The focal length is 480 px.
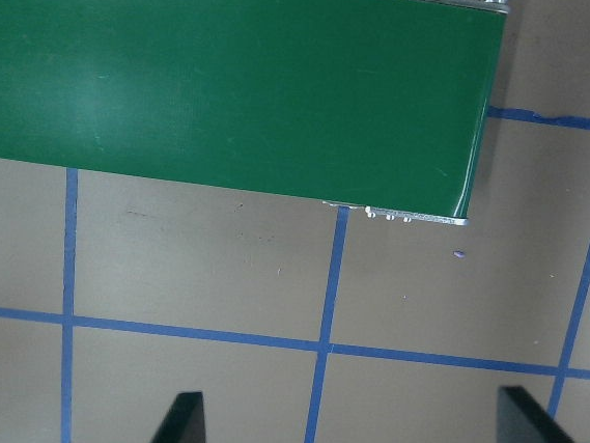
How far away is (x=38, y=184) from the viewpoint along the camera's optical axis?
1.433 feet

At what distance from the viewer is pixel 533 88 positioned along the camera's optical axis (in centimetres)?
40.8

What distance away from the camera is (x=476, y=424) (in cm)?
48.2

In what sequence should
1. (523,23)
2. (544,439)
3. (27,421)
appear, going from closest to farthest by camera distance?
(544,439), (523,23), (27,421)

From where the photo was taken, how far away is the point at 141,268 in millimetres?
452

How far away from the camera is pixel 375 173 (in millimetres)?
360

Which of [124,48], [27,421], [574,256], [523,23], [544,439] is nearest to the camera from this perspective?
[544,439]

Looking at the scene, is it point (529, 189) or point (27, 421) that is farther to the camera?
point (27, 421)

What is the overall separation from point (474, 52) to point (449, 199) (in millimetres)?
108

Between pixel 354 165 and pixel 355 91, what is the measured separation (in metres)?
0.054

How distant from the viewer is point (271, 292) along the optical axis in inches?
17.90

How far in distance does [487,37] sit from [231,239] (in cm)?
26.7

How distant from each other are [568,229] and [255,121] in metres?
0.305

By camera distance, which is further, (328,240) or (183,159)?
(328,240)

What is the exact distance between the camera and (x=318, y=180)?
36.2 centimetres

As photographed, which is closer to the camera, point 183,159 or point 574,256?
point 183,159

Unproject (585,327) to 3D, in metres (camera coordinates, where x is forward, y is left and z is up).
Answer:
(0.456, -0.283, -0.103)

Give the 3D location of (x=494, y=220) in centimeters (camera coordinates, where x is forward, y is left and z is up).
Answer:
(43.5, -18.3, 0.1)

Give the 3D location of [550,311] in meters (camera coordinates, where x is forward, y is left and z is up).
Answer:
(0.453, -0.246, -0.087)

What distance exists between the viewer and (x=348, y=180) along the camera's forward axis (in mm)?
361

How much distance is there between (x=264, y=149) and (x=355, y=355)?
229mm

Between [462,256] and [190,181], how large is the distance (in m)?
0.257

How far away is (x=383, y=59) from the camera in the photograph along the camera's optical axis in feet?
1.122
